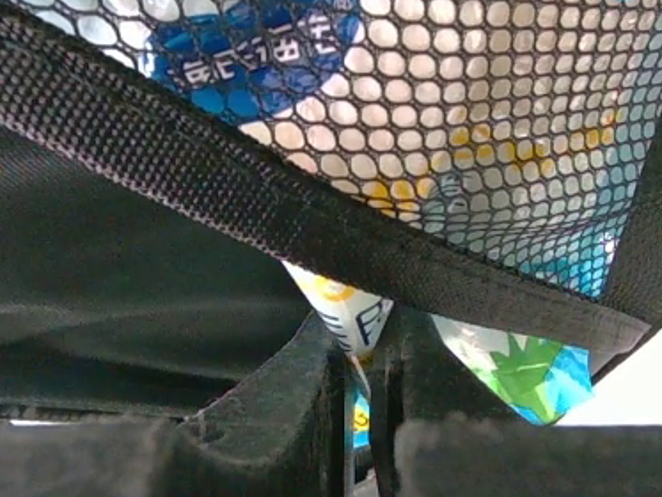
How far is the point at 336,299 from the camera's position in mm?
107

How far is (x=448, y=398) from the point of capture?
3.35 inches

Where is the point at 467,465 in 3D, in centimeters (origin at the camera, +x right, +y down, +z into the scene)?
(0.7, 1.0, 3.3)

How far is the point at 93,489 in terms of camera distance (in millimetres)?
34

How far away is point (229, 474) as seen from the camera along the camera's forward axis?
43 mm

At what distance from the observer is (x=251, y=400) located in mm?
88

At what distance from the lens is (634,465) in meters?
0.033

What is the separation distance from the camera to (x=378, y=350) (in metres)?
0.109

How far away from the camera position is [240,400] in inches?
3.48

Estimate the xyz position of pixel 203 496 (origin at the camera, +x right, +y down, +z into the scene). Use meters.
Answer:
(-0.007, 0.013, 0.038)

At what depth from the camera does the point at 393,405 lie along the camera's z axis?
0.280 feet

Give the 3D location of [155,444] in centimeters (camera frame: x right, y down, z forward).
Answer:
(-0.8, 0.9, 3.5)
